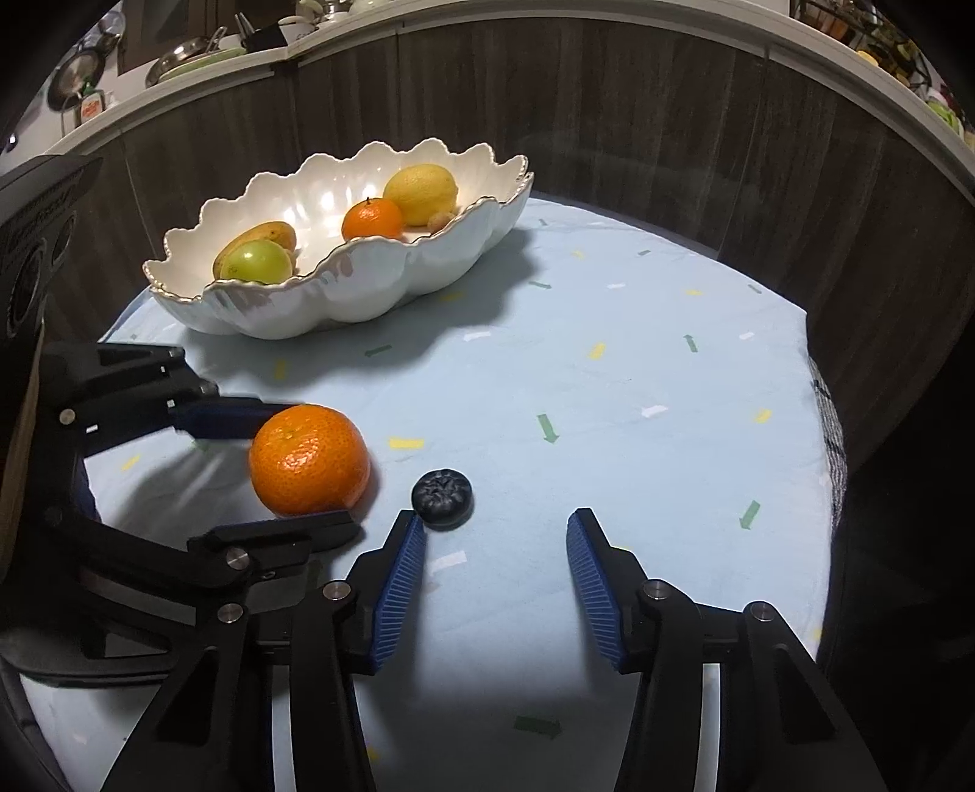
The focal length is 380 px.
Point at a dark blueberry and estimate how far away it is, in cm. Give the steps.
Location: (442, 496)
Edge pixels: (411, 499), (472, 499)
Span in pixels = 472 - 411 = 61 px
True span ≈ 2.1 cm
Depth = focal length × true span / span in pixels = 380 × 2.1 / 61 = 13.1 cm
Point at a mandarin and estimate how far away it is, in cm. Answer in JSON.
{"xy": [309, 457], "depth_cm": 11.1}
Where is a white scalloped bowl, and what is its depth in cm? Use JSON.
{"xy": [340, 281], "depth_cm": 14.2}
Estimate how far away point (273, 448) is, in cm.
11.1
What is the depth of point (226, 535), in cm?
8.4
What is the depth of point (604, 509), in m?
0.132
